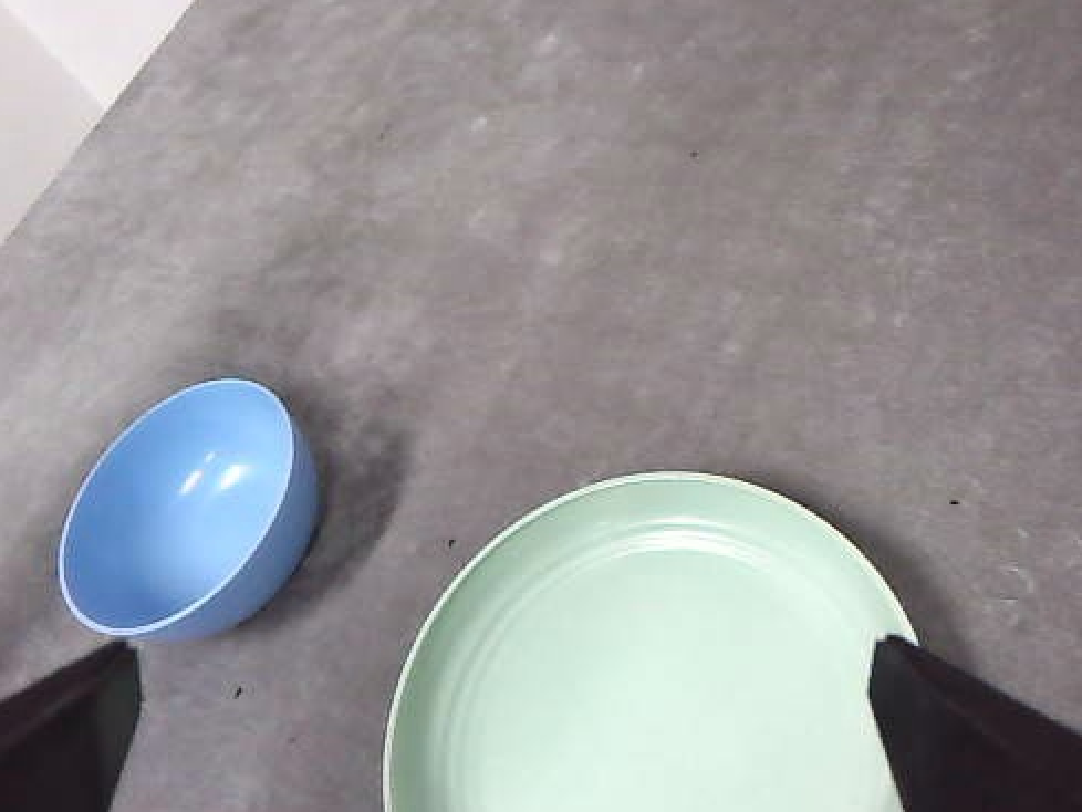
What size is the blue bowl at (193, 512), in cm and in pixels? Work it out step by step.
Real span ≈ 13.2 cm
Edges: (85, 625), (290, 420)
Span in pixels = √((290 - 85)² + (625 - 420)²) = 290 px
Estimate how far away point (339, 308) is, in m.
0.584
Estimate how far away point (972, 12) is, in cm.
48.8
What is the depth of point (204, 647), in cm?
49.1
